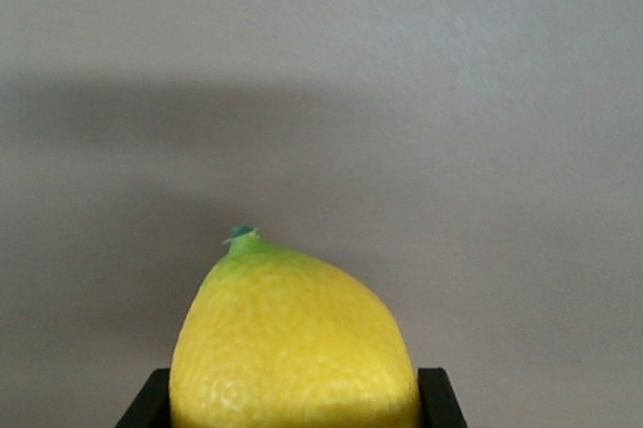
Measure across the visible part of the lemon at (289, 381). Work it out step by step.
Physical size ≈ 5.7 cm
Opposite edges: (170, 381), (416, 381)
Apparent size = 416 - 170 = 246 px
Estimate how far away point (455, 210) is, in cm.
27.4
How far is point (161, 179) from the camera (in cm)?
26.7
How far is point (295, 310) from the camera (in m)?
0.133
